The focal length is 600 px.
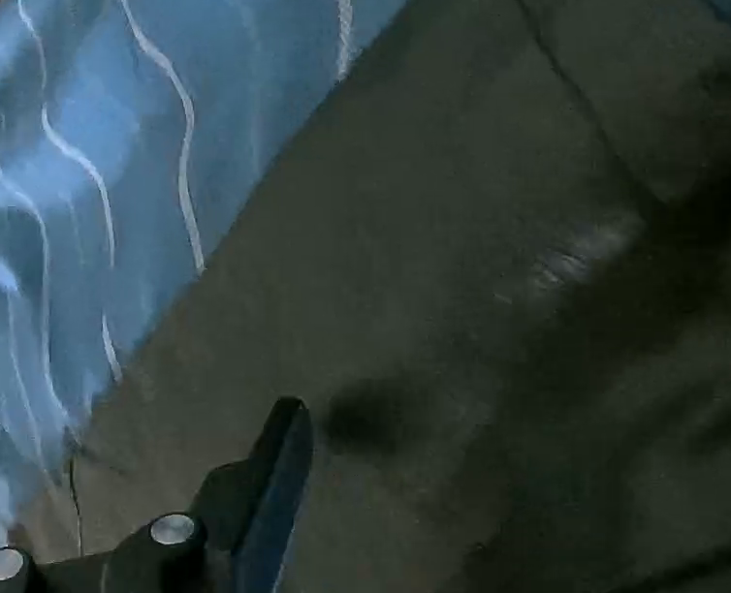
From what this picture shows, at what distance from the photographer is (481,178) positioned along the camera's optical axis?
4.29 inches

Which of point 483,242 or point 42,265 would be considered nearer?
point 483,242

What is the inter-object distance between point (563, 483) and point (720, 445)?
0.098 ft

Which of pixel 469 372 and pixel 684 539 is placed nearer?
pixel 684 539

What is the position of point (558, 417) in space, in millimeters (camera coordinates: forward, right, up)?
(102, 34, -22)

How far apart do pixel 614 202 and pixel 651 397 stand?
0.111ft

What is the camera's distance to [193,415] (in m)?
0.178

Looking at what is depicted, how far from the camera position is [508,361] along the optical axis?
0.108m

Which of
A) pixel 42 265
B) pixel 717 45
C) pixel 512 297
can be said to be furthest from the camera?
pixel 42 265

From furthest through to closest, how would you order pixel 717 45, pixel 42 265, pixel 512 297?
1. pixel 42 265
2. pixel 512 297
3. pixel 717 45

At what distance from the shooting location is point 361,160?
127 millimetres

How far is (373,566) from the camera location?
132 millimetres

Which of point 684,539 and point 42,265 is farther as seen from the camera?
point 42,265

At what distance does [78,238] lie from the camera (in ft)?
0.749

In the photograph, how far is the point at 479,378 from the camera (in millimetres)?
112

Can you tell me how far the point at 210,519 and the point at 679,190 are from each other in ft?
0.302

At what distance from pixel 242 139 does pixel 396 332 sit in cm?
7.2

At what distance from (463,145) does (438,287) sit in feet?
0.092

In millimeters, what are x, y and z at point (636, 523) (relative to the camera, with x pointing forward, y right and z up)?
(89, 46, -40)

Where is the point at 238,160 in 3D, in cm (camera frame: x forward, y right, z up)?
(15.8, -3.5, 3.7)

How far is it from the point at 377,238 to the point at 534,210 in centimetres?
3.6

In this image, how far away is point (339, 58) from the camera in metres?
0.131

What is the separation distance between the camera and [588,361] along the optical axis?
98mm
